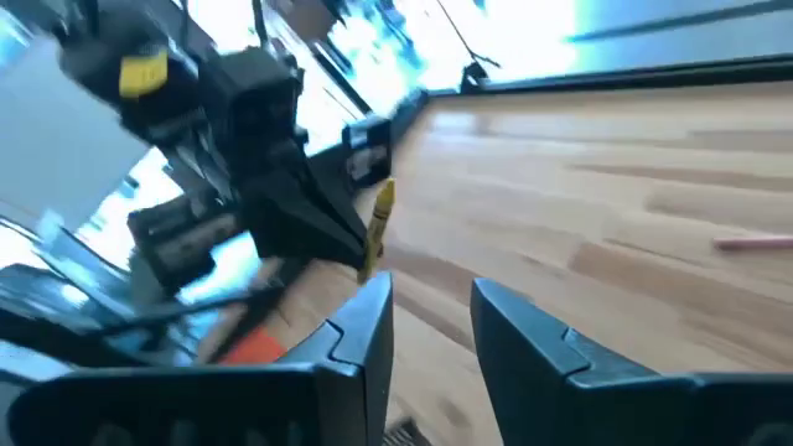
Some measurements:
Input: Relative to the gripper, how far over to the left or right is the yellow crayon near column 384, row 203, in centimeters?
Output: left 1.9cm
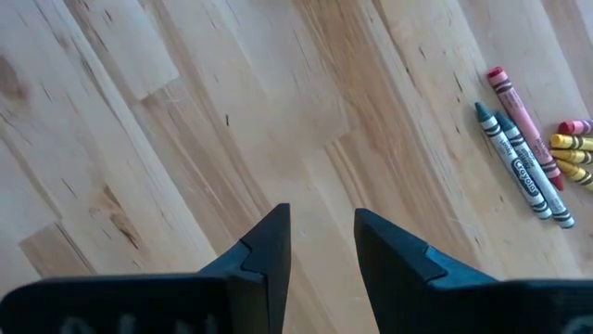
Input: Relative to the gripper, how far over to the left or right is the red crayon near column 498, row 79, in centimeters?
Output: right 11.2cm
